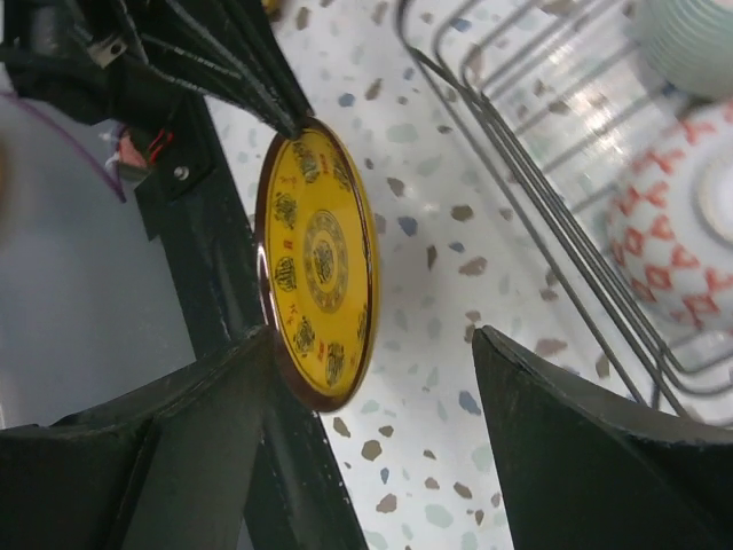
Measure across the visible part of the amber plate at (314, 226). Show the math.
True size ≈ 13.5 cm
Opposite edges: (310, 118), (326, 410)
Size in pixels = √((326 − 310)² + (410 − 118)²) = 292 px
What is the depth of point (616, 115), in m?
0.27
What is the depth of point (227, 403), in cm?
10.4
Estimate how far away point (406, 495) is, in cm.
33.1
